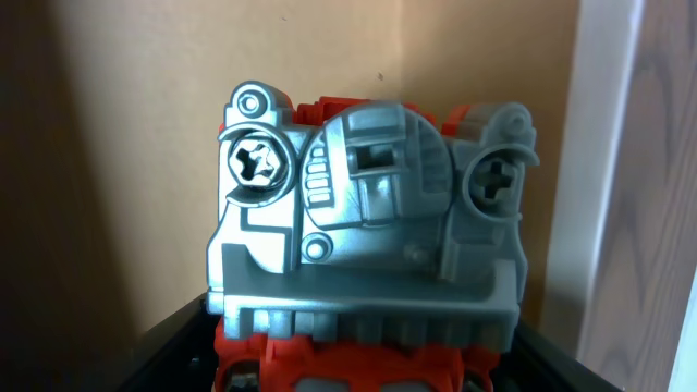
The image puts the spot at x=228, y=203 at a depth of 2.7 in.
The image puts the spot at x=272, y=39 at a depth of 5.7 in.
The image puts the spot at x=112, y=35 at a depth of 5.0 in.
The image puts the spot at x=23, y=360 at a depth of 5.7 in.
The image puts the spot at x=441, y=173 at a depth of 2.6 in.
